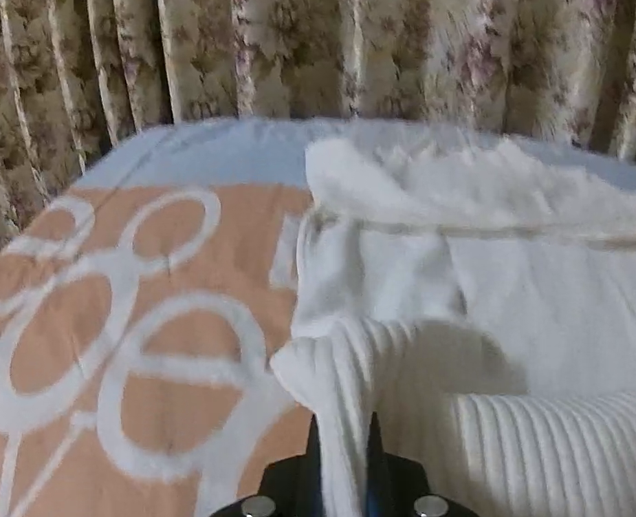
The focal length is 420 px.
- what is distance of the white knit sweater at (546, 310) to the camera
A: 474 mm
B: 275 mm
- B
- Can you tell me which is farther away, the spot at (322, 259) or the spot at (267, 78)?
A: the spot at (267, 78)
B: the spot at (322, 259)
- A
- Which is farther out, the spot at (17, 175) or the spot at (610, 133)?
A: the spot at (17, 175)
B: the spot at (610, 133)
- A
